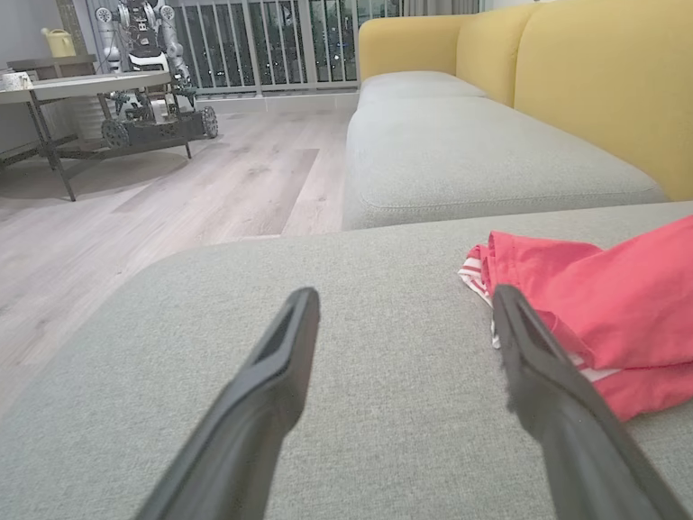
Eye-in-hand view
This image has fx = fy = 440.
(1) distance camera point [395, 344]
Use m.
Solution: 0.32
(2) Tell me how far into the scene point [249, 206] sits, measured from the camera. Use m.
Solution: 1.81
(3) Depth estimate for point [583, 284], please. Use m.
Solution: 0.29
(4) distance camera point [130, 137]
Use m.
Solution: 2.81
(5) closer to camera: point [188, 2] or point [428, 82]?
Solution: point [428, 82]
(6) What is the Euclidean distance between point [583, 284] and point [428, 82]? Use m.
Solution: 2.08
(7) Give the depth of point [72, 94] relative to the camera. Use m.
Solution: 1.99
